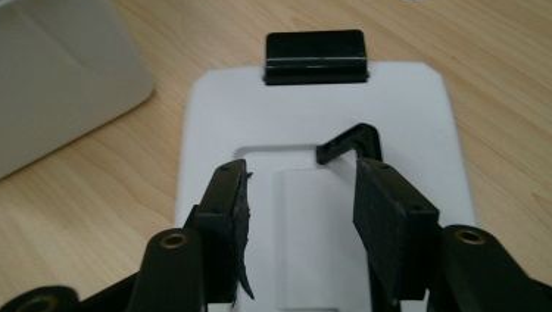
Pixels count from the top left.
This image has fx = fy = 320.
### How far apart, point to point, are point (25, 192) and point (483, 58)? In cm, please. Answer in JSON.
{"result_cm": 35.1}

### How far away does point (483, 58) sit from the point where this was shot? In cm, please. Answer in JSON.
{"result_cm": 24.5}

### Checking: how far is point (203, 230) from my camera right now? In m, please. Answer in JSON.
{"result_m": 0.074}

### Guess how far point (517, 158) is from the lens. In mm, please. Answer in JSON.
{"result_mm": 217}

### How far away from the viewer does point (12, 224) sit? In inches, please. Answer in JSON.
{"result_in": 8.5}

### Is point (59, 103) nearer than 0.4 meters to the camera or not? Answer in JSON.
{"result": true}

